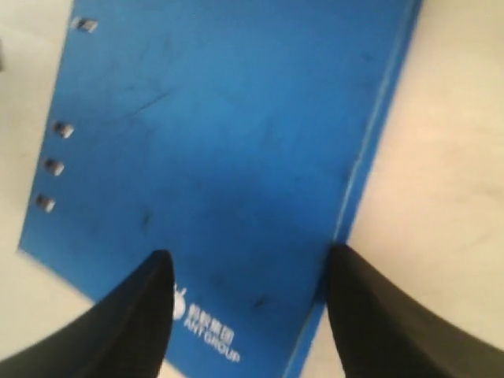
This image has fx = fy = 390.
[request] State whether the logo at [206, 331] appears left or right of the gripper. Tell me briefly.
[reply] To center on the logo at [206, 331], the arm must translate left.
